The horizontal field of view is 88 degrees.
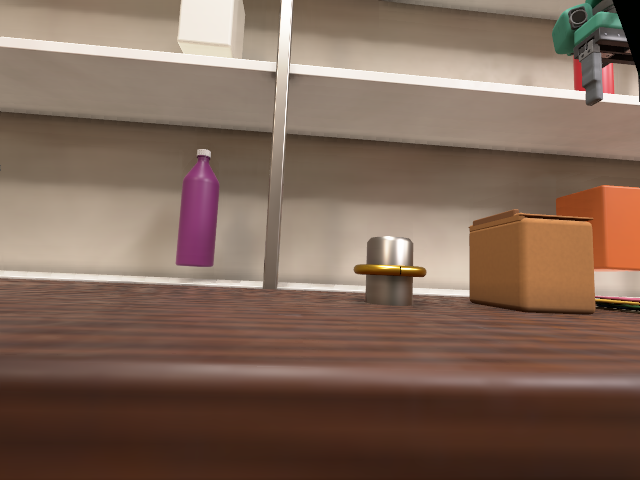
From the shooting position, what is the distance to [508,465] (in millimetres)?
132

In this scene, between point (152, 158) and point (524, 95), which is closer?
point (524, 95)

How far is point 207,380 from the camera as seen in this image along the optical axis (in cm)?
12.7

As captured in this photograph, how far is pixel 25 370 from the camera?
123 millimetres

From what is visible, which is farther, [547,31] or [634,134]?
[547,31]

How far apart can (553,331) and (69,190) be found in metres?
1.206

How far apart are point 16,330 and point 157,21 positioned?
1220mm

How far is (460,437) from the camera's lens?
0.132 metres

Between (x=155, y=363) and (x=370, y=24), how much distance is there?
128.7 cm

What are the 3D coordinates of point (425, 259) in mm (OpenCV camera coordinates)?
(339, 63, 1059)

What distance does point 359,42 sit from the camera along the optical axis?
1.114 meters

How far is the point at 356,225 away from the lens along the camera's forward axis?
105.1 centimetres

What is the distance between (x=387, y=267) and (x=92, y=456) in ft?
1.121

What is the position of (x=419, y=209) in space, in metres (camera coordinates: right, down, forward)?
(0.324, -0.099, 1.074)

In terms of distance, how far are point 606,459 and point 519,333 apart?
4.35 inches

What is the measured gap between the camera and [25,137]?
993 mm

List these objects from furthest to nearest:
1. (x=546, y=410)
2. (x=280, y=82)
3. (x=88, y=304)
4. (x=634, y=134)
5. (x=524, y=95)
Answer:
1. (x=634, y=134)
2. (x=524, y=95)
3. (x=280, y=82)
4. (x=88, y=304)
5. (x=546, y=410)

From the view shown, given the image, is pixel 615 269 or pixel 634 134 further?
pixel 634 134

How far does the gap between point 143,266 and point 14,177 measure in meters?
0.463

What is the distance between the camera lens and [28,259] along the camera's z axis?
96.1 cm

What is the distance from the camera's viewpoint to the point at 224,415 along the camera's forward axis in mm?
125

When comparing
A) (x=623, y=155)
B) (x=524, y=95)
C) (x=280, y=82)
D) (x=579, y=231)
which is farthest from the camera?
(x=623, y=155)

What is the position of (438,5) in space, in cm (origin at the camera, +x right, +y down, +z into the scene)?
(41.1, -81.4, 114.4)
